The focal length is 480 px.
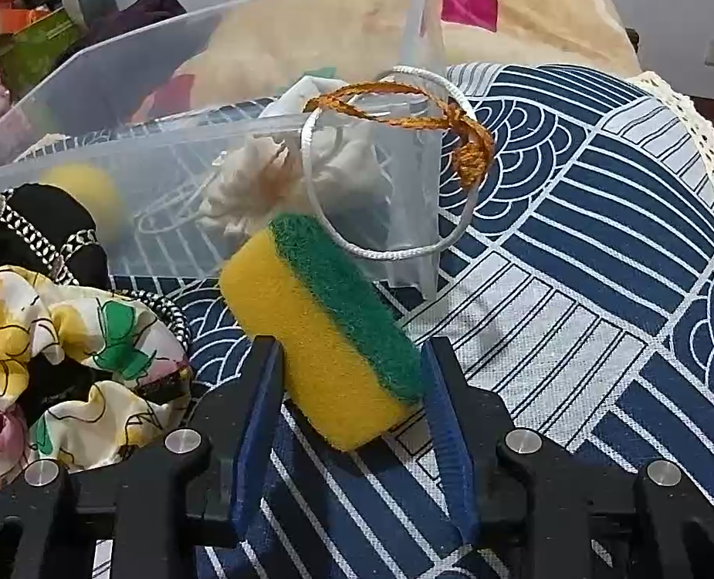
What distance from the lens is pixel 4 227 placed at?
15.5 centimetres

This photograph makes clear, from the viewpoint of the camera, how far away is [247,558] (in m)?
0.117

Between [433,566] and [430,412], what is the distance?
0.047m

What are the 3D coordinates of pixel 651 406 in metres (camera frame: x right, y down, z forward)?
(0.082, 0.035, 0.113)

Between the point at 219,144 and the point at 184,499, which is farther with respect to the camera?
the point at 219,144

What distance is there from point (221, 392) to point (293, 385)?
0.096ft

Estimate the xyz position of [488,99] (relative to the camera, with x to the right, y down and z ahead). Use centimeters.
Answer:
(7.0, -9.8, 22.8)

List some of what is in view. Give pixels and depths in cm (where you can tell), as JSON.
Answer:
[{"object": "cream drawstring pouch", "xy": [285, 181], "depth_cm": 13.9}, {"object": "floral scrunchie", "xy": [53, 366], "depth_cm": 12.5}, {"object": "yellow ball", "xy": [84, 185], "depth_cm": 15.6}, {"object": "bin", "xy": [177, 150], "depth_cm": 13.6}, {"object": "orange braided cord", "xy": [439, 119]}]

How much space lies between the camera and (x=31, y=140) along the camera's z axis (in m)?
0.241

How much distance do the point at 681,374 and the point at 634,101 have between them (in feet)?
0.482

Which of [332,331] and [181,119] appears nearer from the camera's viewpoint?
[332,331]

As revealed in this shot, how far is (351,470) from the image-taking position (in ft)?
0.435

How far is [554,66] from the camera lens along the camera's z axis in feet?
0.782

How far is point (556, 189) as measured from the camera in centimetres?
17.5

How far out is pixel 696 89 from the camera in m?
1.274

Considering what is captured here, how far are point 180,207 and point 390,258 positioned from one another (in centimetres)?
7.7

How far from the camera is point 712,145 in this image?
0.585 ft

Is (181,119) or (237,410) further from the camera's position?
(181,119)
